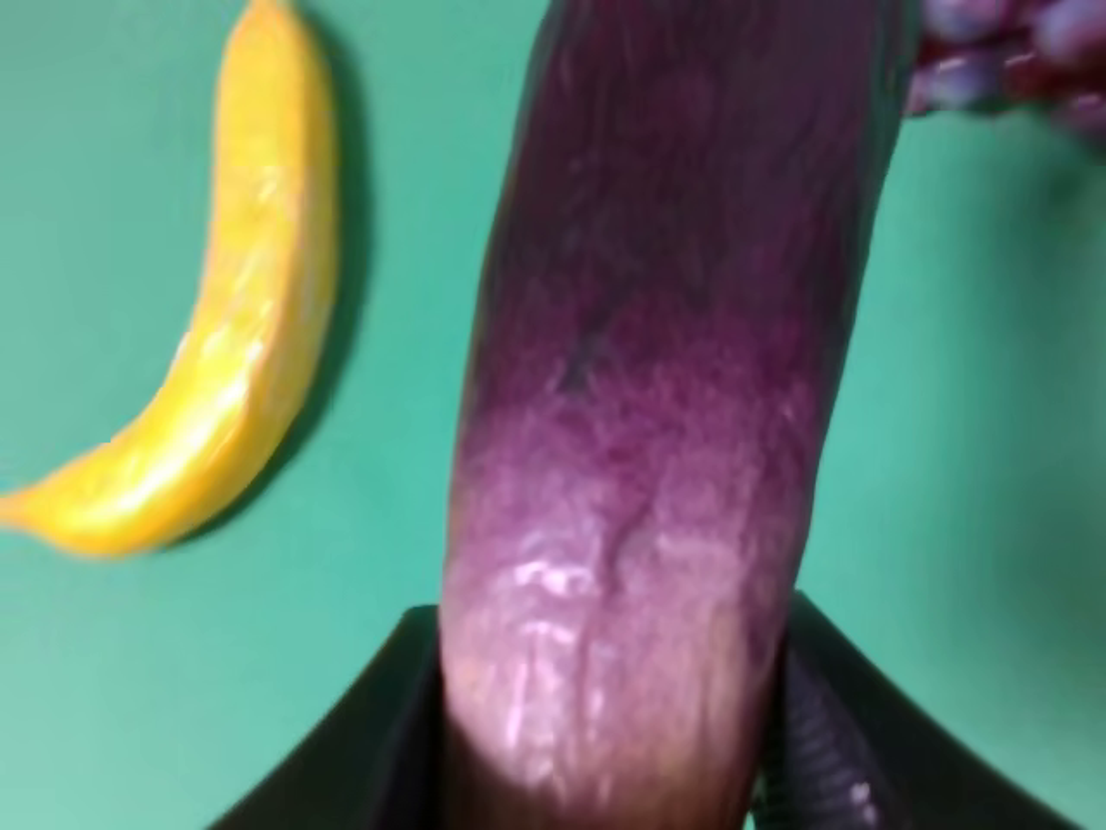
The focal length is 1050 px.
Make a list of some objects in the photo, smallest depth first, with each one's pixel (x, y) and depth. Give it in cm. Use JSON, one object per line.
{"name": "purple grape bunch", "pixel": [984, 57], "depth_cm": 27.2}
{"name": "yellow banana", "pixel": [244, 367], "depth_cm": 30.0}

